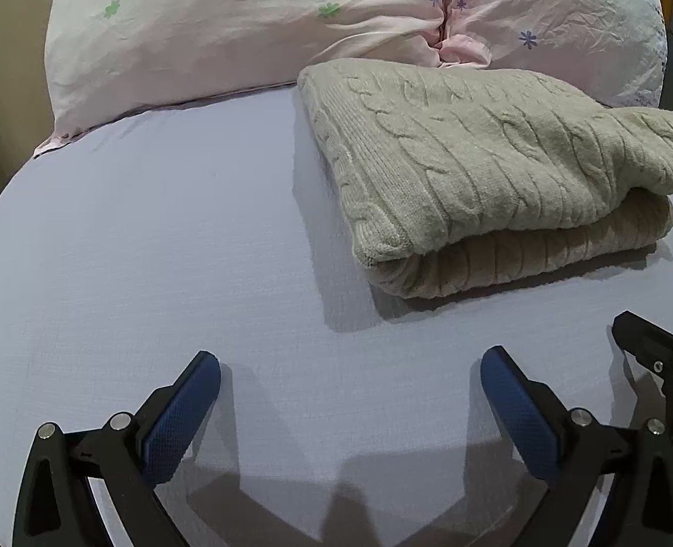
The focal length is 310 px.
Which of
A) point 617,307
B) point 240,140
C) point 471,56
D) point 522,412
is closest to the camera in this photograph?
point 522,412

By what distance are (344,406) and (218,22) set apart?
12.26 inches

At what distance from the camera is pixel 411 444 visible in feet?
0.28

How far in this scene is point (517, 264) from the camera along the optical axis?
0.11 meters

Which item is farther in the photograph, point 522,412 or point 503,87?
point 503,87

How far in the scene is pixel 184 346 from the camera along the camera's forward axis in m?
0.11

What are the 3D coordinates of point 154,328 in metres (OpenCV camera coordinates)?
(-0.077, 0.023, 0.115)

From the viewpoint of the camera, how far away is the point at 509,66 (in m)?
0.26

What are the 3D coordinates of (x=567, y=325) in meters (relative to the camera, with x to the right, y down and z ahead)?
(0.100, 0.023, 0.108)

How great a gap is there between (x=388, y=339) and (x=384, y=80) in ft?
0.41

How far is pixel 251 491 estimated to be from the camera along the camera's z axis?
0.08m

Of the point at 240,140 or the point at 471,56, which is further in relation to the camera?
the point at 471,56

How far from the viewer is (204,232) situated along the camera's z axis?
0.15m

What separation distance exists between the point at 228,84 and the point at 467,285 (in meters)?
0.28

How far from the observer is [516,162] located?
95 mm

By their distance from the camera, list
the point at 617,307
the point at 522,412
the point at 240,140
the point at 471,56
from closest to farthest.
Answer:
the point at 522,412
the point at 617,307
the point at 240,140
the point at 471,56

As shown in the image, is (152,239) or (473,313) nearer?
(473,313)

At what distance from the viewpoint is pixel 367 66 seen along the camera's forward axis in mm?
152

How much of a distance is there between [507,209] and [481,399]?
6.5 cm

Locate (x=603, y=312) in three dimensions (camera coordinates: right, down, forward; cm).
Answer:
(12.7, 2.0, 10.9)

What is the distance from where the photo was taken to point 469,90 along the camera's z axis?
0.13 m

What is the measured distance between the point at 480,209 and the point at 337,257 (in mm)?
63

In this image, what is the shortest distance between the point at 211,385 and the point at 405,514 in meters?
0.07
